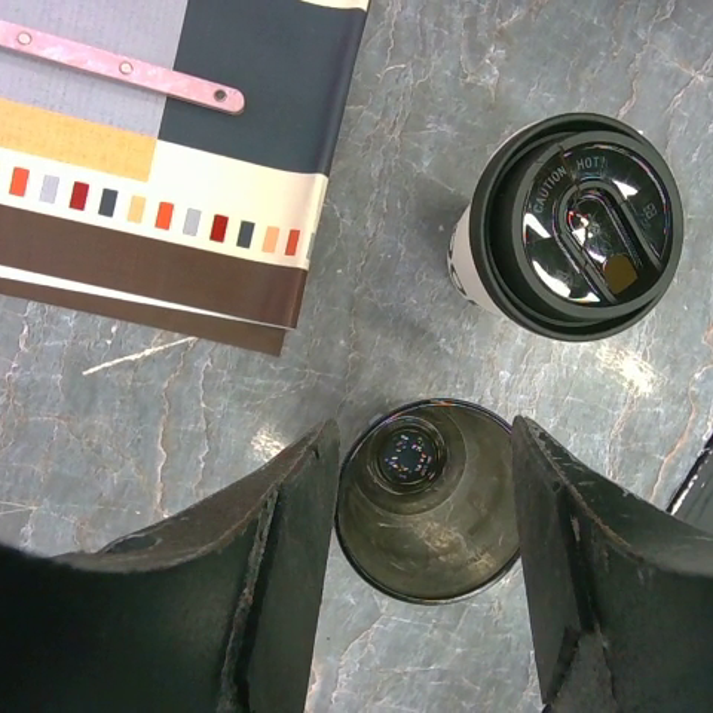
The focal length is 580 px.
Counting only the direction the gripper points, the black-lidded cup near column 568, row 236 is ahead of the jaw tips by 9.4 cm.
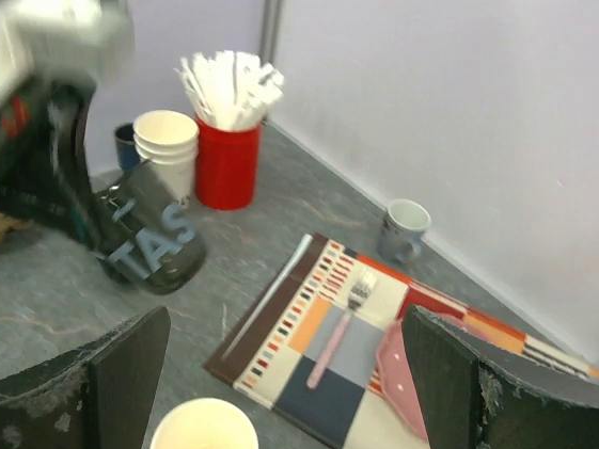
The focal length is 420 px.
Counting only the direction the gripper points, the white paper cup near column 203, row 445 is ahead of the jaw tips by 4.8 cm.
